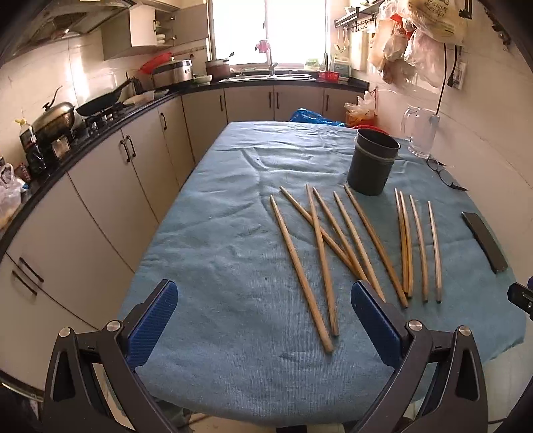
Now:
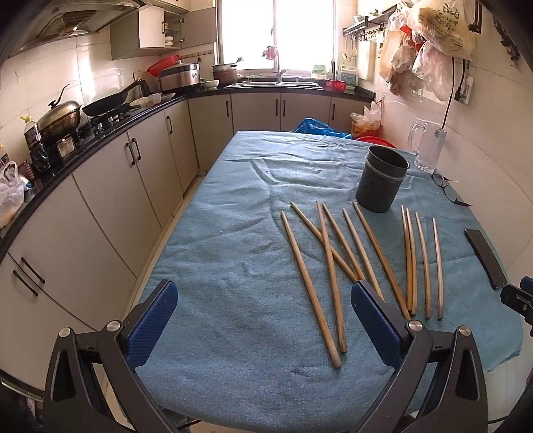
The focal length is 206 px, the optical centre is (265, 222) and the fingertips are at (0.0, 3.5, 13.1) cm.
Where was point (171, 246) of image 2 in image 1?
[161, 234]
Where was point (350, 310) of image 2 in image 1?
[342, 294]
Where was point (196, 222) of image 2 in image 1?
[185, 209]
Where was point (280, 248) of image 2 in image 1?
[268, 231]
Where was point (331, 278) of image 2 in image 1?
[321, 260]
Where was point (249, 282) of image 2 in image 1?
[236, 265]
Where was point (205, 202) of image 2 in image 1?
[194, 190]
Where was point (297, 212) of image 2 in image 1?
[287, 195]
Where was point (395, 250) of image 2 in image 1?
[389, 232]
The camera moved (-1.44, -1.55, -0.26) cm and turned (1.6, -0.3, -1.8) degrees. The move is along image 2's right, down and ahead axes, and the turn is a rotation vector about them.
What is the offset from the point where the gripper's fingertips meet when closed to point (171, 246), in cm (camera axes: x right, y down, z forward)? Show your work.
Match in image 1: (161, 234)
Lens distortion: too large to triangulate
Depth by eye: about 27.4 cm
Right of the camera: about -13.5 cm
Down from the camera: about 3.6 cm
Offset = (right, down, depth) - fingertips = (-13.5, 3.6, 27.4) - (0.0, 3.5, 13.1) = (-13.5, 0.1, 14.3) cm
Between the fingers? no
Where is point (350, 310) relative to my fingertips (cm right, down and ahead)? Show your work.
Match in image 1: (342, 294)
Lens distortion: too large to triangulate
Depth by eye: about 20.7 cm
Right of the camera: about 9.9 cm
Down from the camera: about 10.3 cm
Offset = (right, down, depth) - fingertips = (9.9, 10.3, 20.7) - (0.0, 3.5, 13.1) = (9.9, 6.8, 7.6) cm
Between the fingers? no
